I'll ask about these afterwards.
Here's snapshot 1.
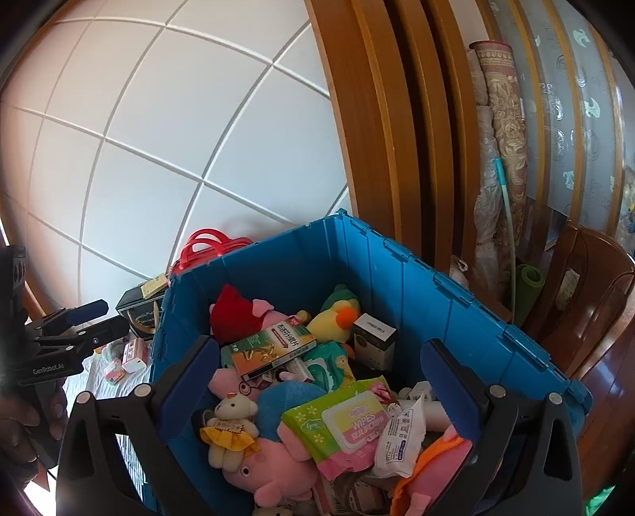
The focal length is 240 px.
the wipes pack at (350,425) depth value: 243mm
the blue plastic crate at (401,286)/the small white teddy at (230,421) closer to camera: the small white teddy
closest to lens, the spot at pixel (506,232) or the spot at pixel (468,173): the spot at pixel (468,173)
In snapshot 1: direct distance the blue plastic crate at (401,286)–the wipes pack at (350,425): 217mm
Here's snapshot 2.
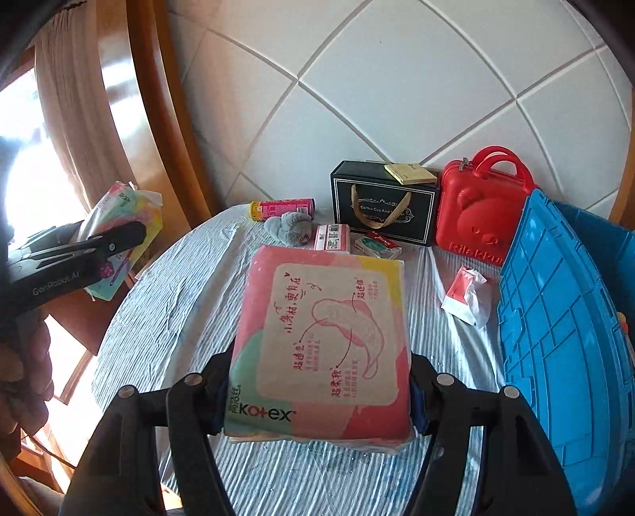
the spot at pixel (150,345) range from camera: 495mm
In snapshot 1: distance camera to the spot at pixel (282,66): 539mm
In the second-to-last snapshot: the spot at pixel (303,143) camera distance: 683mm
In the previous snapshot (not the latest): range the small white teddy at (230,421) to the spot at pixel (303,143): 725mm
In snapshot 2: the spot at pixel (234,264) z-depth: 668mm
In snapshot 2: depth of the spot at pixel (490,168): 443mm
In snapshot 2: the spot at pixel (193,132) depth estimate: 723mm
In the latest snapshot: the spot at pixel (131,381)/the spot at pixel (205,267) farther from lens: the spot at pixel (205,267)
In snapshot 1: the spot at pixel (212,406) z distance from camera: 317mm
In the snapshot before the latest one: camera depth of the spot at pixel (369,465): 202mm
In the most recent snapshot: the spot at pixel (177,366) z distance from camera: 448mm
